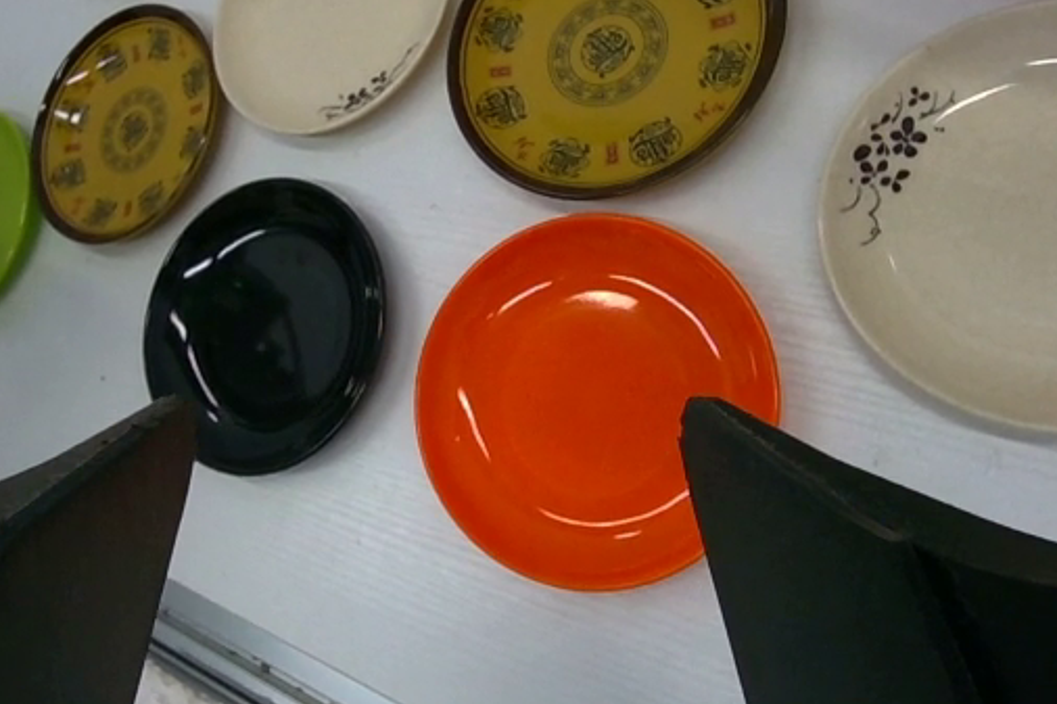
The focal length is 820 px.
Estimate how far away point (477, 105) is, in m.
0.385
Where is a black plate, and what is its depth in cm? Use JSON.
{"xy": [264, 322], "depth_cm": 41.8}
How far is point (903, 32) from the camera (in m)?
0.315
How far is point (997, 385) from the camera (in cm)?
27.5
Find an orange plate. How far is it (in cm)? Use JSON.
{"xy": [598, 400], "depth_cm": 33.6}
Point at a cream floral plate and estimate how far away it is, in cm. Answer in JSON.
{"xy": [989, 243], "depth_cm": 28.7}
